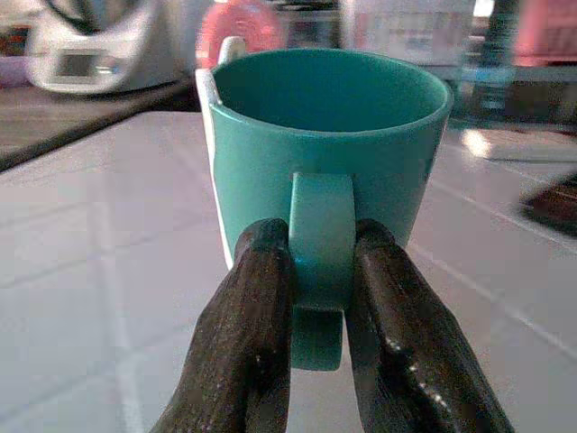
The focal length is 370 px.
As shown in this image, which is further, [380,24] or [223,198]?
[380,24]

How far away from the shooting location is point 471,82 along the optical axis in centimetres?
49.9

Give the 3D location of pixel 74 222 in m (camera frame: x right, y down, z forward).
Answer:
(-0.183, 0.010, 0.313)

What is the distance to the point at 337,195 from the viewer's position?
0.289 ft

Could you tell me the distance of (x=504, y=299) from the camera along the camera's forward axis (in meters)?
0.223

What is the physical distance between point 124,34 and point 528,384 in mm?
840

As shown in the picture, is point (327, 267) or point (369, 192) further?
point (369, 192)

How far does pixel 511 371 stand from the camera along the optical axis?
0.587ft

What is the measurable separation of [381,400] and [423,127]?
0.069 metres

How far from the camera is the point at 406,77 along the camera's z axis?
0.150 metres

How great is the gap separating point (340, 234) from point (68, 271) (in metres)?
0.238

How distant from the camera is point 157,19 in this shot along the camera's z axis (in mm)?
751

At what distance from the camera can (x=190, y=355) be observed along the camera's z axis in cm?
6.0

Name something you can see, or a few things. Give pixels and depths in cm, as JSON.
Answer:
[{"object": "teal mug", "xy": [330, 153], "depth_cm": 9.3}]

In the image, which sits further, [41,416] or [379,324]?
[41,416]

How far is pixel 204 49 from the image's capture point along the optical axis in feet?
1.863

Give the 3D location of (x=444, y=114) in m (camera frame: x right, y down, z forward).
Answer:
(0.047, -0.029, 0.107)

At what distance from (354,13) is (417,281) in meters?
0.560
